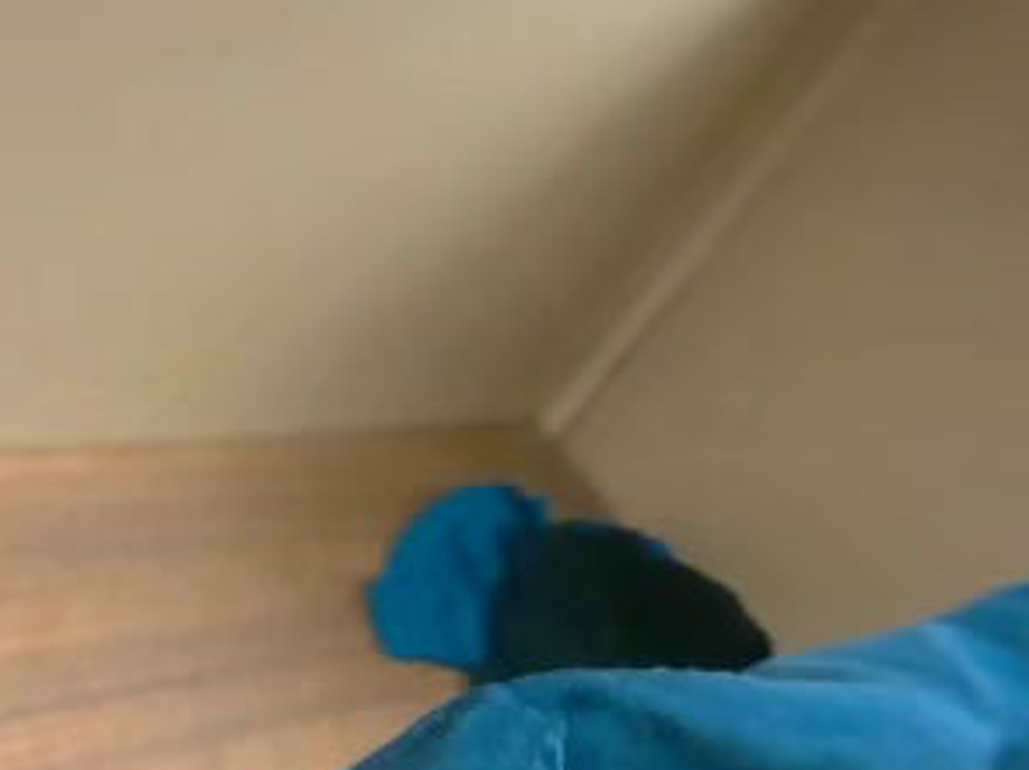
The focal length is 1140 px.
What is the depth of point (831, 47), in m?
1.050
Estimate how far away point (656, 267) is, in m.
1.185
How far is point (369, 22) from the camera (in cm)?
73.3
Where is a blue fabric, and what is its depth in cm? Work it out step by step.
Position in the image: (435, 589)
Opposite edges: (396, 545), (495, 590)
Apparent size = √((495 − 396)² + (590 − 545)²) = 109 px
Physical size ≈ 9.5 cm
Depth = focal length × physical size ÷ apparent size = 1140 × 9.5 ÷ 109 = 99.4 cm
